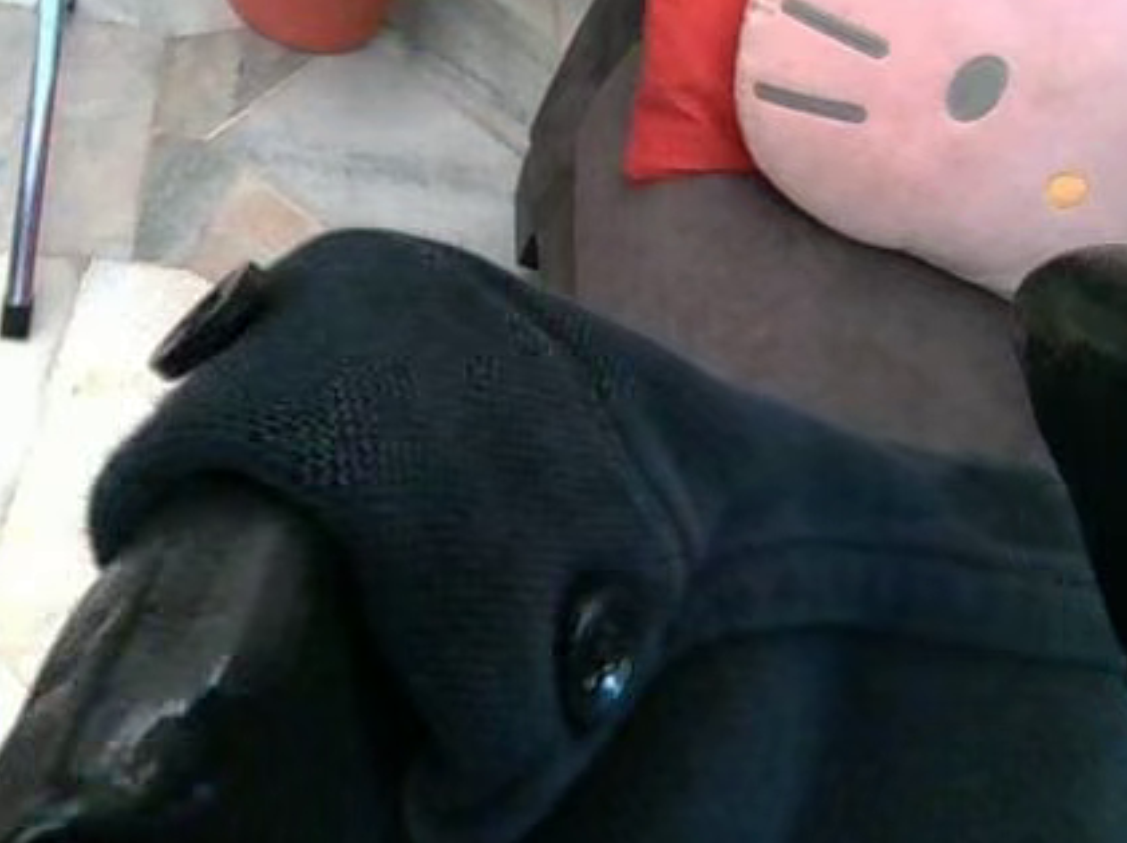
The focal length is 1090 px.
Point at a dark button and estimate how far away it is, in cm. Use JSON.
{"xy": [220, 317], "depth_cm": 7.4}
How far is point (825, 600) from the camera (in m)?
0.108
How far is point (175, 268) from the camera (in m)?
1.049
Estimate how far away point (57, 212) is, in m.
1.023
